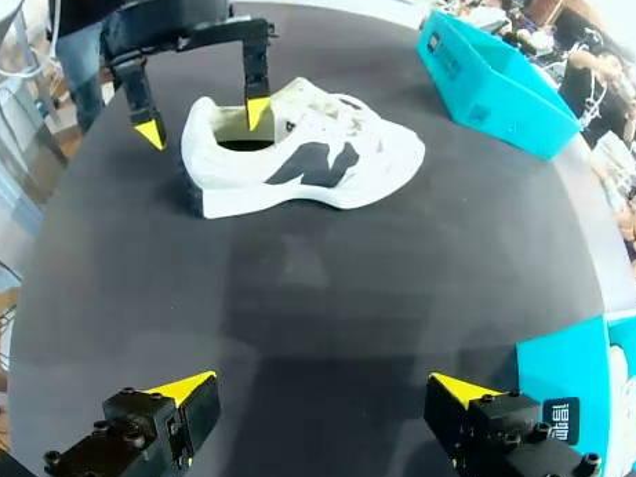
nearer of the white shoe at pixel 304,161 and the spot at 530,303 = white shoe at pixel 304,161
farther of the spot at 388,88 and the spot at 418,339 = spot at 388,88
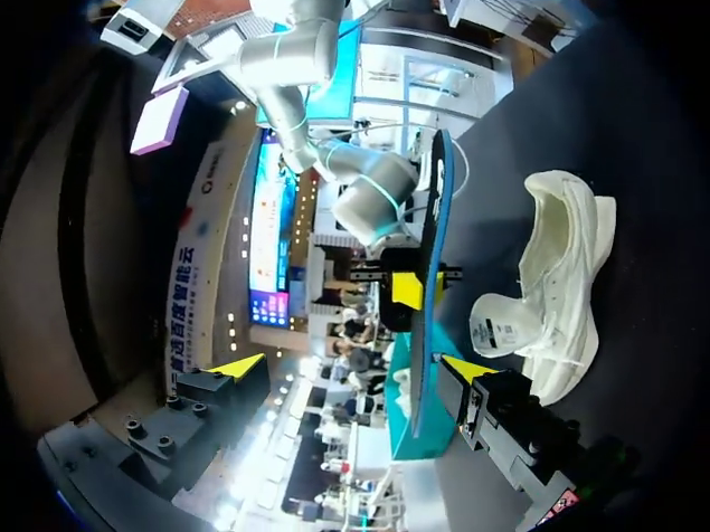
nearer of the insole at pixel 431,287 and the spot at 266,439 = insole at pixel 431,287
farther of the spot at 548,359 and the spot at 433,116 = spot at 433,116
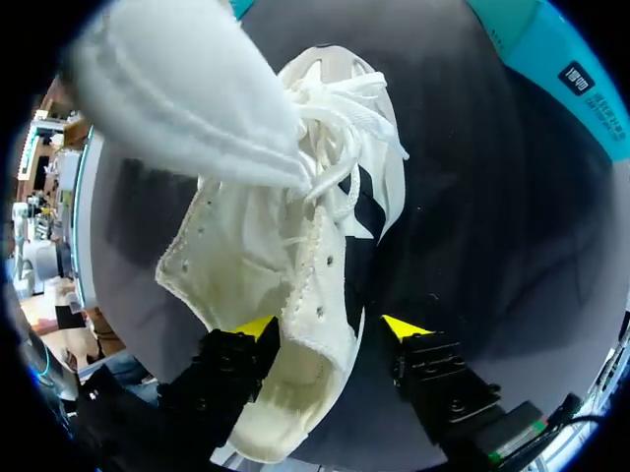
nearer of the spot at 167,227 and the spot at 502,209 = spot at 502,209
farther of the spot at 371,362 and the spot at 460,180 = spot at 371,362
